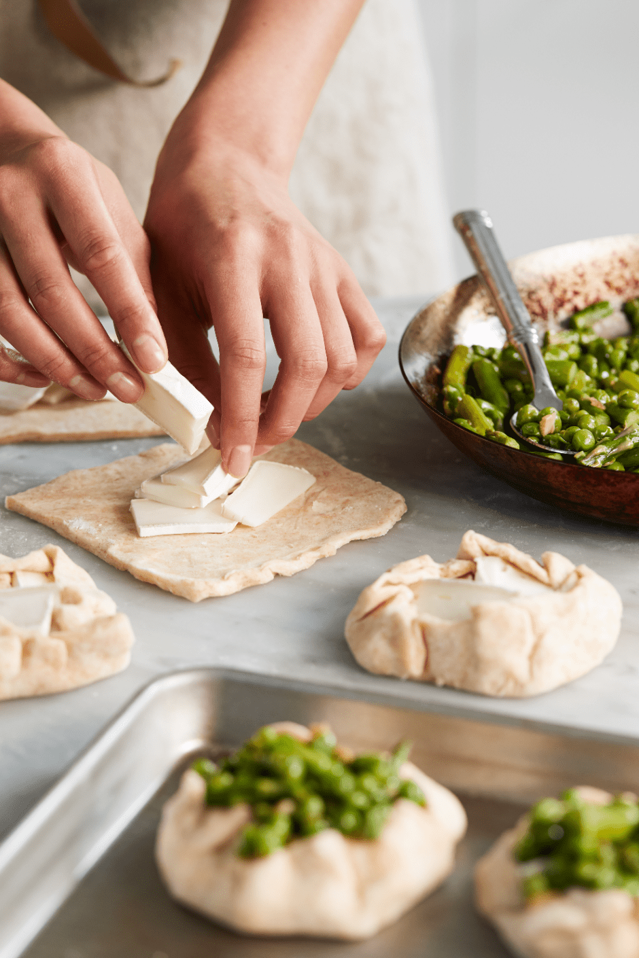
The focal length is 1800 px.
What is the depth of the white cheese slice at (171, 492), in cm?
75.2
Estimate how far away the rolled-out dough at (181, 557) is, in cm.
74.8
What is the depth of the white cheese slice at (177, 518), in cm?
74.7
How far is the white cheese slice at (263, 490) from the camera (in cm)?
76.6
